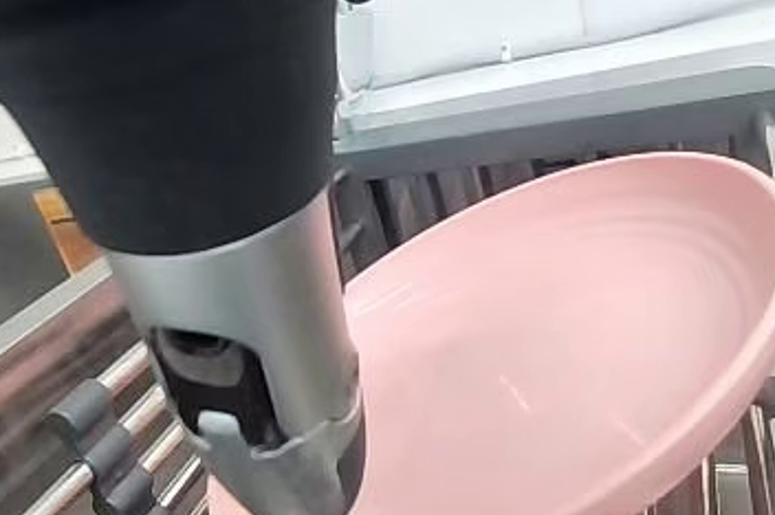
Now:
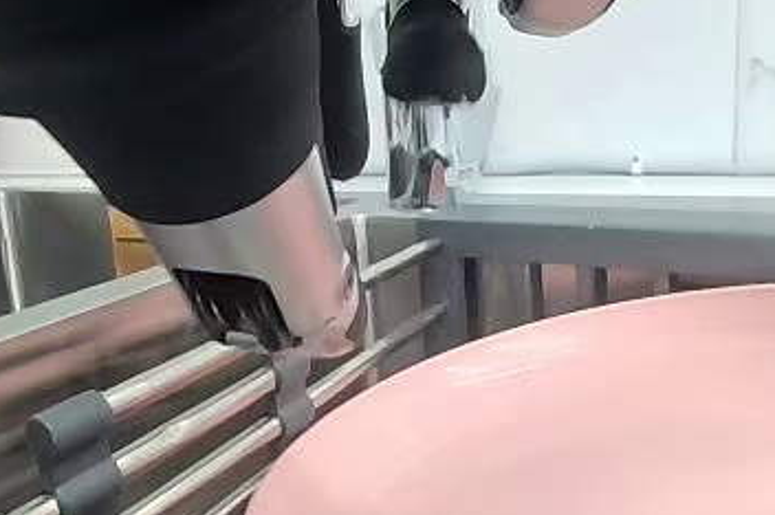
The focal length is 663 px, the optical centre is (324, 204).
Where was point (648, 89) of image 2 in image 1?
out of view
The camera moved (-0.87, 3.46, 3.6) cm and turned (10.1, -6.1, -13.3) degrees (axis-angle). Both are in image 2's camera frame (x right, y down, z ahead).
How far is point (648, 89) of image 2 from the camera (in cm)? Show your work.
Same point in image 1: out of view, so can't triangulate
Depth ≈ 38.9 cm
